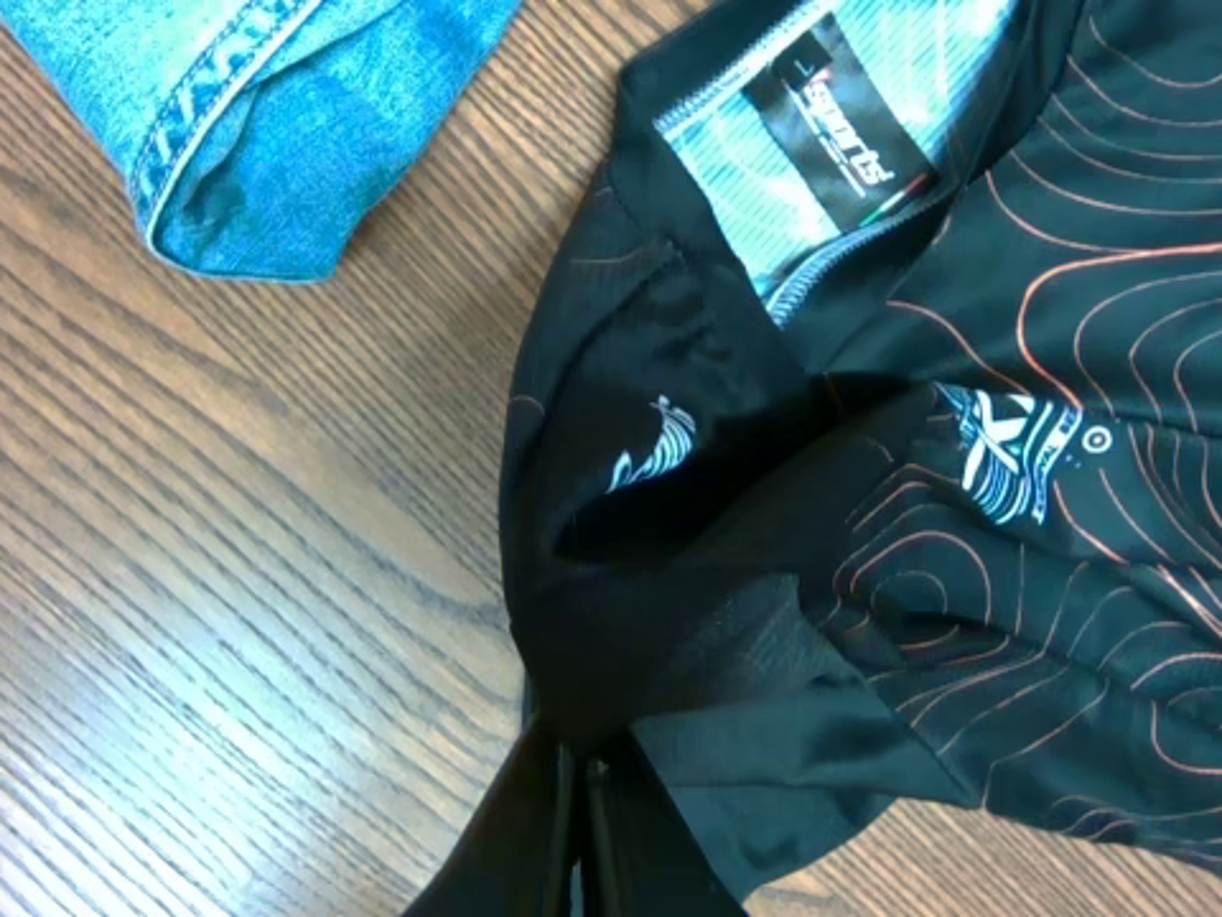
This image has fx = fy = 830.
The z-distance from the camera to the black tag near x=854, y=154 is 8.6in.
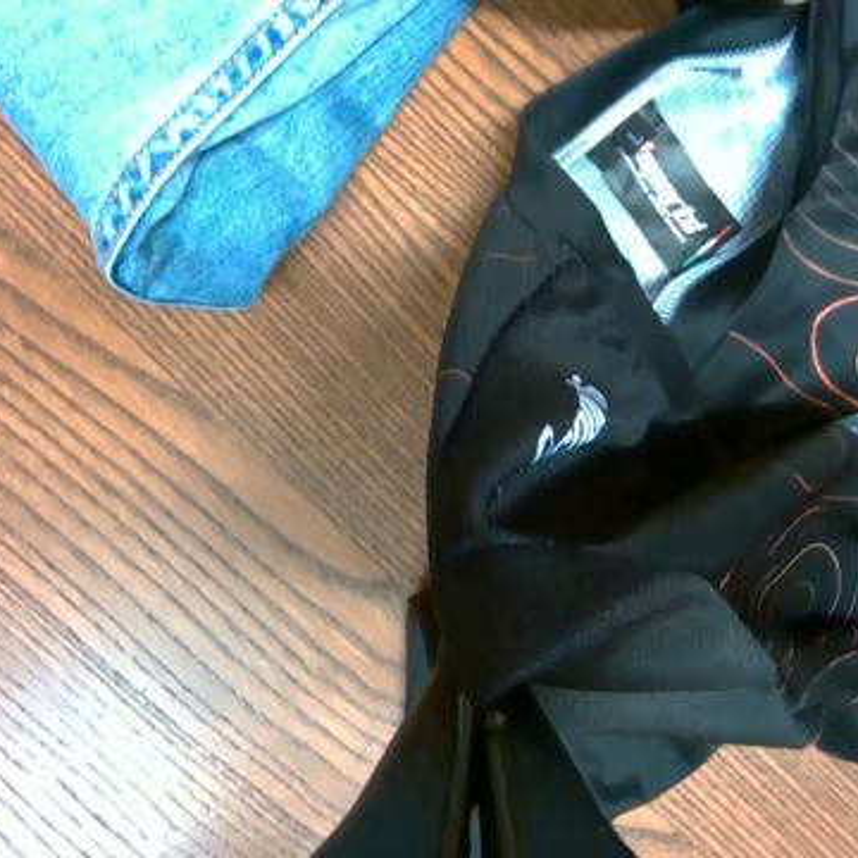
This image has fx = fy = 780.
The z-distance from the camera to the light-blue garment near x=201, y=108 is 8.4in.
